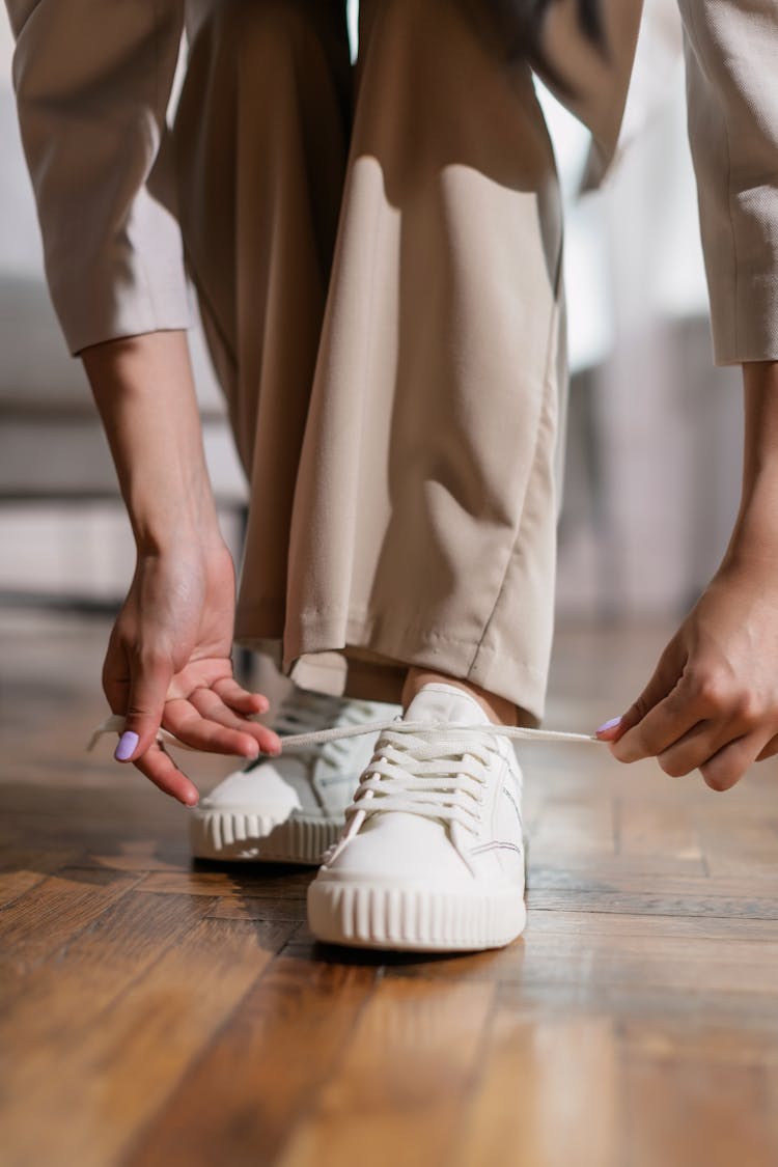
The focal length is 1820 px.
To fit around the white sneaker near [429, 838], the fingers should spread 9.0 cm.
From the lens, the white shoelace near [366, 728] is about 96.1 cm away.
